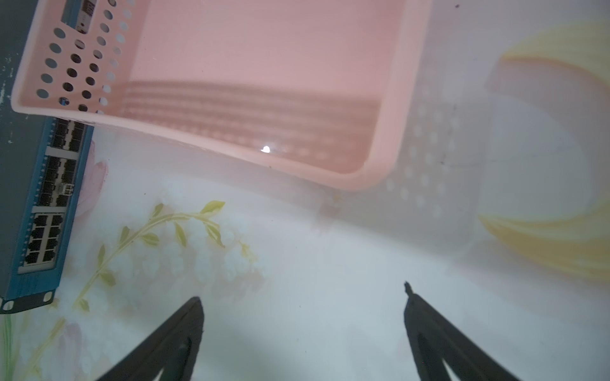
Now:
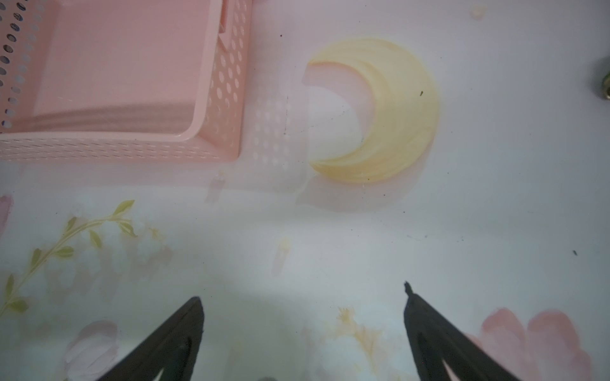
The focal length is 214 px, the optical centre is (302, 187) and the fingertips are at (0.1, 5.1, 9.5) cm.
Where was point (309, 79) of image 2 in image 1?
[500, 82]
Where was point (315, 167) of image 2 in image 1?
[488, 227]
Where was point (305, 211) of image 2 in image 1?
[462, 288]
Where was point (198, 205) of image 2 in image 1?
[300, 231]
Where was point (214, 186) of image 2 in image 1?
[325, 212]
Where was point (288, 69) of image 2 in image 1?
[462, 62]
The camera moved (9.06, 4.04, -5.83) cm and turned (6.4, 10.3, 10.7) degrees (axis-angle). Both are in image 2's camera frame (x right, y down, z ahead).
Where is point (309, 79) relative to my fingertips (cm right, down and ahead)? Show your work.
Same point in image 1: (500, 82)
Lens distortion: small
With the camera's turn undone = (500, 82) rotated by (-6.4, -10.3, -10.7) degrees = (415, 95)
Shift in x = 415 - 309 = 106 px
Pixels from centre = 415 - 302 = 113 px
Depth = (focal length * move right - pixels from centre * move ahead) / shift = (214 * 9.06 - 113 * (-5.83)) / 106 = (1938.84 - (-658.79)) / 106 = 2597.63 / 106 = 24.5 cm
Right of the camera: about 0.9 cm
Down from the camera: about -11.6 cm
From the fingertips = (right, down, depth) - fingertips = (0.9, -11.6, 24.5) - (0.1, 5.1, 9.5) = (0.8, -16.7, 15.0) cm
Would the fingertips close on that exact spot? no
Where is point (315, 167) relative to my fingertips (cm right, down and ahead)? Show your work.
Same point in image 1: (488, 227)
Lens distortion: small
With the camera's turn undone = (488, 227) rotated by (-6.4, -10.3, -10.7) degrees = (437, 217)
Shift in x = 437 - 315 = 122 px
Pixels from centre = 437 - 302 = 135 px
Depth = (focal length * move right - pixels from centre * move ahead) / shift = (214 * 9.06 - 135 * (-5.83)) / 122 = (1938.84 - (-787.05)) / 122 = 2725.89 / 122 = 22.3 cm
Right of the camera = (x - centre x) * depth / focal length = (315 - 302) * 22.3 / 214 = 1.4 cm
Down from the camera = (y - centre y) * depth / focal length = (167 - 187) * 22.3 / 214 = -2.1 cm
From the fingertips = (right, down, depth) - fingertips = (1.4, -2.1, 22.3) - (0.1, 5.1, 9.5) = (1.3, -7.2, 12.8) cm
Would the fingertips close on that exact spot? no
